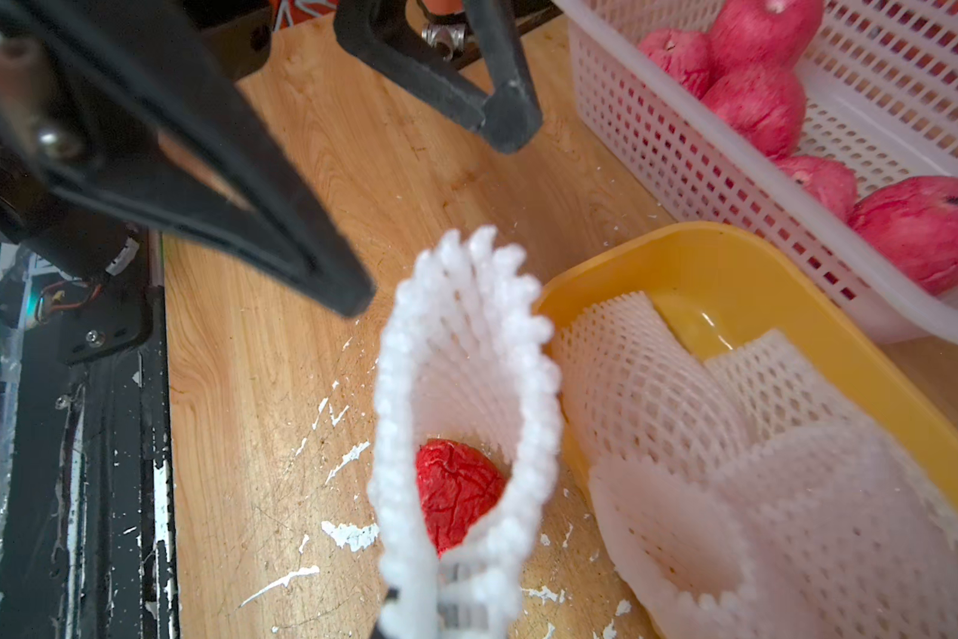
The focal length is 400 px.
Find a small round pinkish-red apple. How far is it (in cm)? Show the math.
Position in the image: (675, 48)
Edge pixels: (657, 29), (712, 76)
Span in pixels = √((712 − 657)² + (76 − 29)²) = 72 px
Actual span ≈ 5.6 cm
Distance = focal length × actual span ÷ span in pixels = 400 × 5.6 ÷ 72 = 31.1 cm
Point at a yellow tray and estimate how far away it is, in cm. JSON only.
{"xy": [722, 287], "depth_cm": 25.9}
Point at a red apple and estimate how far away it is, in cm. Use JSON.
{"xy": [762, 31], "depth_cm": 31.3}
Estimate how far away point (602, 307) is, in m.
0.26
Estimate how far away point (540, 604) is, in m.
0.23
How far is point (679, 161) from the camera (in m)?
0.28
